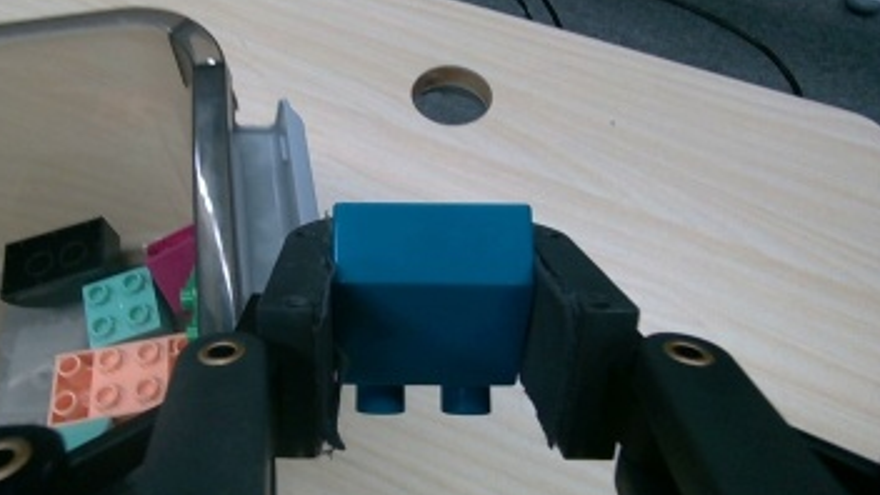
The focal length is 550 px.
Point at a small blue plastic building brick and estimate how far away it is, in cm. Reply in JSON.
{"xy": [126, 308], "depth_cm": 24.3}
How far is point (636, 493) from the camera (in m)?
0.066
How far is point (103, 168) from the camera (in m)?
0.245
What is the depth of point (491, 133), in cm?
32.0
